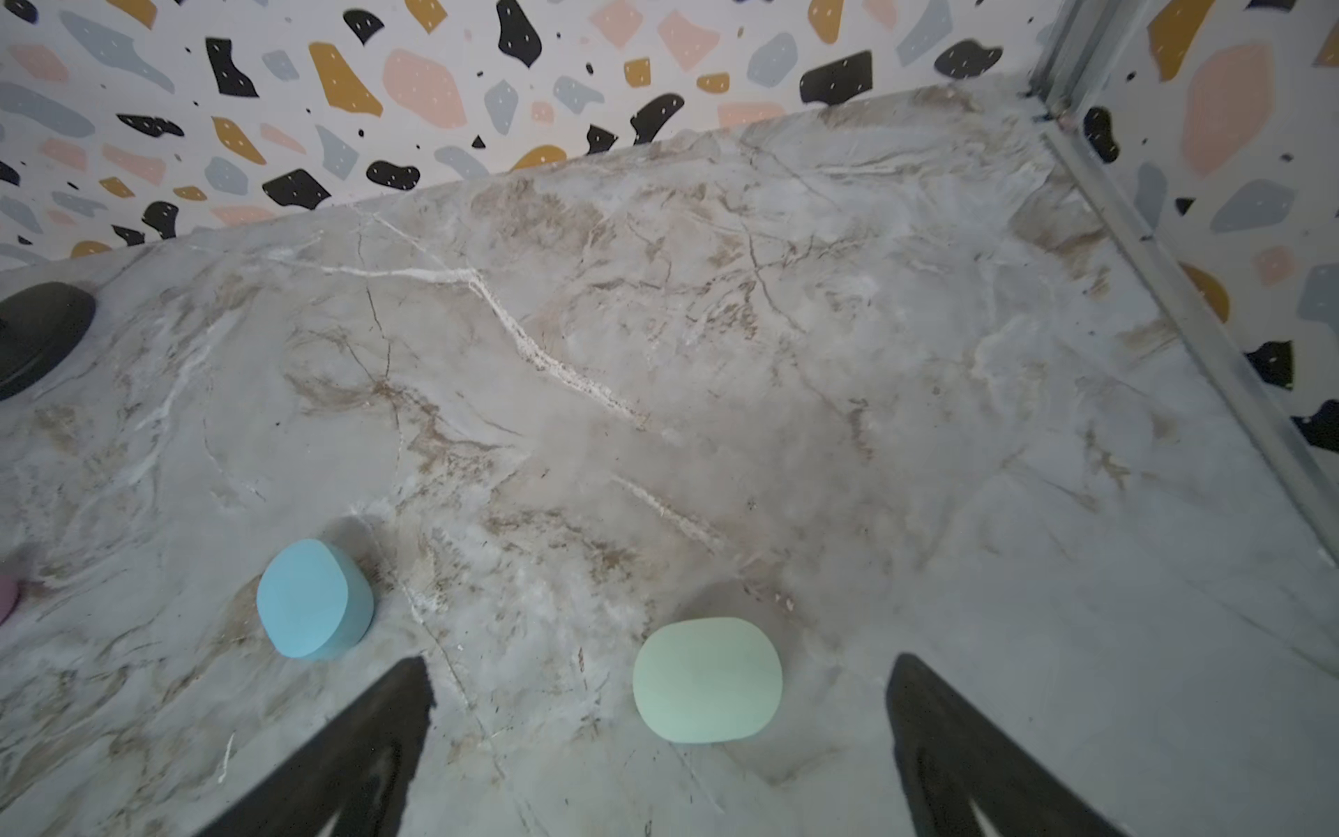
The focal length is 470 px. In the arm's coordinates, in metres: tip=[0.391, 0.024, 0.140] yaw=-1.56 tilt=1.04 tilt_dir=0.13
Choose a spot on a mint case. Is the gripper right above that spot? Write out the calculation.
Mint case: pixel (707, 679)
Going straight down, the gripper lands at: (710, 706)
Gap right in the image ~ -0.001 m
Gap up in the image ~ 0.009 m
Image right, in the arm's axes = (cos(yaw), sin(yaw)) = (cos(-1.56), sin(-1.56)) = (0.011, -1.000)
Image up, in the arm's axes = (-sin(yaw), cos(yaw)) = (1.000, 0.011)
Move = gap right * image right + gap up * image up = -0.001 * (0.011, -1.000) + 0.009 * (1.000, 0.011) = (0.009, 0.001) m
Goal = tip + move = (0.391, 0.024) + (0.009, 0.001) = (0.400, 0.025) m
Distance to move = sqrt(0.009**2 + 0.001**2) = 0.009 m
Lined up (within 0.02 m)? 0.009 < 0.02, so yes
